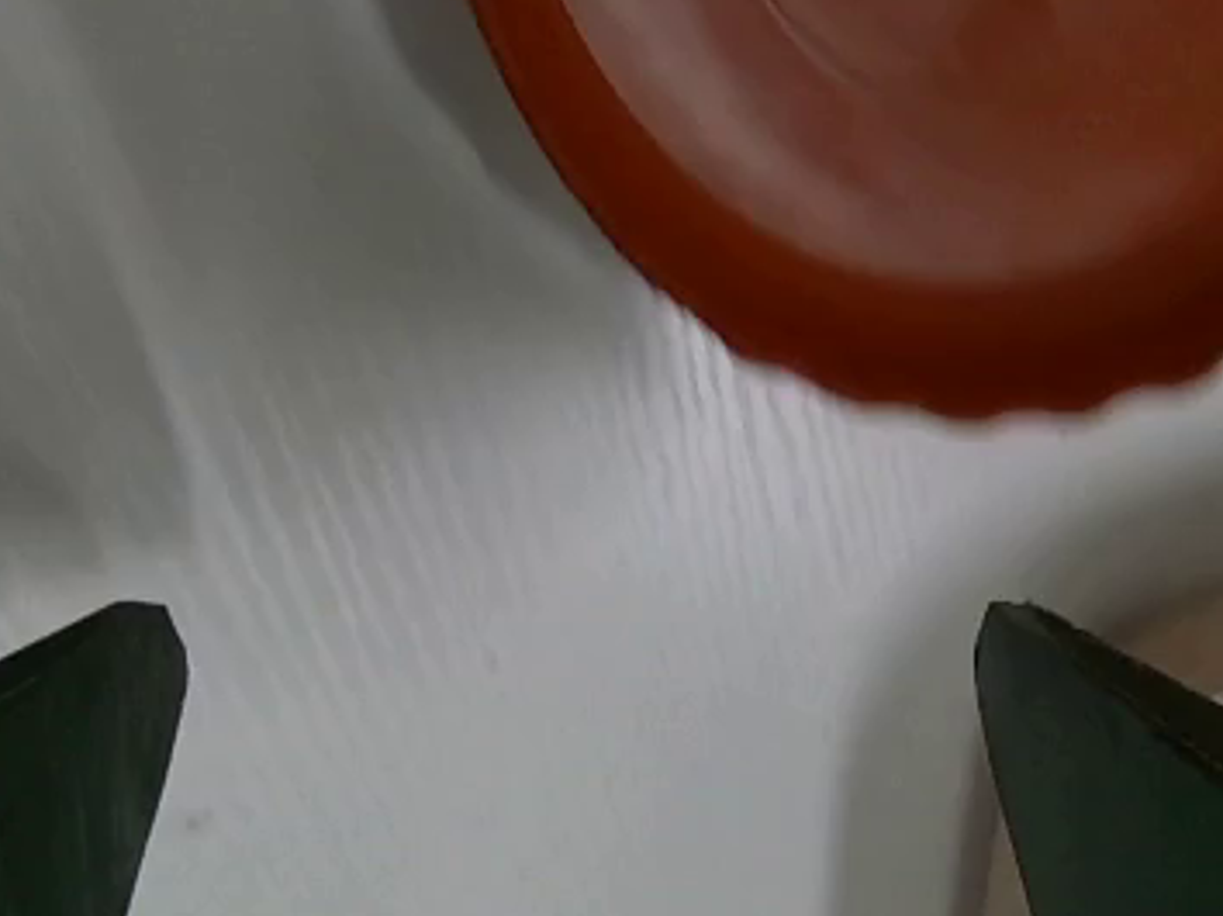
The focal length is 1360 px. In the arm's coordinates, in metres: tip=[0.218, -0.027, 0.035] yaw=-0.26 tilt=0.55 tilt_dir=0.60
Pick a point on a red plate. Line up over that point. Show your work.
Red plate: at (996, 5)
Spot straight below the gripper: (494, 503)
Gap right in the image: about 0.066 m
Gap up in the image: about 0.058 m
Image right, in the arm's axes = (cos(yaw), sin(yaw)) = (cos(-0.26), sin(-0.26)) = (0.966, -0.257)
Image up, in the arm's axes = (-sin(yaw), cos(yaw)) = (0.257, 0.966)
Move = gap right * image right + gap up * image up = 0.066 * (0.966, -0.257) + 0.058 * (0.257, 0.966) = (0.079, 0.039) m
New position = tip + move = (0.218, -0.027) + (0.079, 0.039) = (0.297, 0.012) m
Distance to move = sqrt(0.079^2 + 0.039^2) = 0.088 m
Lined up to begin with (within 0.02 m)? 0.088 >= 0.02, so no
